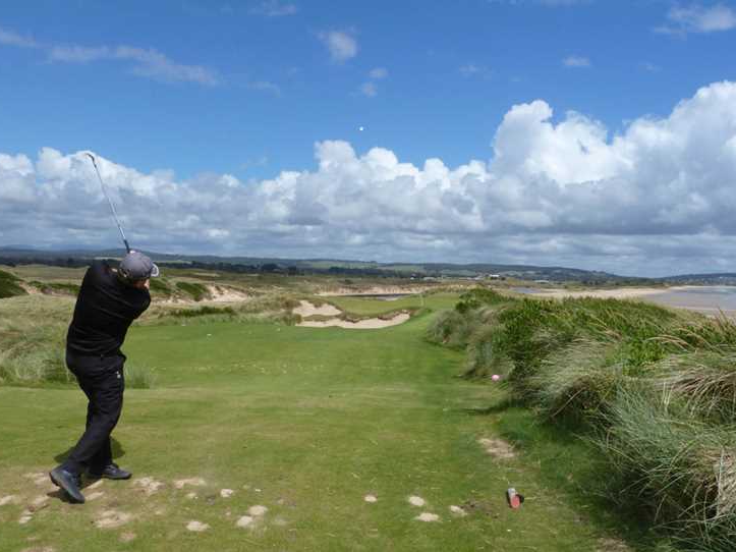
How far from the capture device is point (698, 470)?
4.71 metres

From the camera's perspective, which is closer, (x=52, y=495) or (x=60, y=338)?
(x=52, y=495)

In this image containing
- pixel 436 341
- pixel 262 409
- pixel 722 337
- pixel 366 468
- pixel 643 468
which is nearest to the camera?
pixel 643 468

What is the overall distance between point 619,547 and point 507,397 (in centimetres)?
555

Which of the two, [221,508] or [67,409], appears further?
[67,409]

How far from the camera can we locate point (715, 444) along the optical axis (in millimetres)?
4889

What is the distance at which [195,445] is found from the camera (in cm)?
708

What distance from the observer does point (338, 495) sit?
577 cm

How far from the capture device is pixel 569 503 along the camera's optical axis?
581cm

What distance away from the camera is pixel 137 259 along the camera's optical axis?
227 inches

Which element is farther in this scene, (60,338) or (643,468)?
(60,338)

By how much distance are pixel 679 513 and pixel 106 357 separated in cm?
527

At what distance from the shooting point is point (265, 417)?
8.98 m

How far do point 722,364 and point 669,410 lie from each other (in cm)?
87

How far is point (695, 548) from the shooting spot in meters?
4.45

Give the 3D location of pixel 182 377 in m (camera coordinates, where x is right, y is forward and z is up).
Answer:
(-5.08, 16.66, -2.78)

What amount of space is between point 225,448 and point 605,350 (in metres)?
5.43

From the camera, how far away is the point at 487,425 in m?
9.15

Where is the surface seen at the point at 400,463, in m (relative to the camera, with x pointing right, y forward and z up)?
(0.37, 6.89, -2.13)

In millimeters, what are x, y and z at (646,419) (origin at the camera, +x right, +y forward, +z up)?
(2587, 5680, -1329)

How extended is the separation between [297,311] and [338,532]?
4605 cm

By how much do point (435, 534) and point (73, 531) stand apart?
290cm

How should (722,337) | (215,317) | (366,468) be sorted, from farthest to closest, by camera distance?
(215,317)
(722,337)
(366,468)
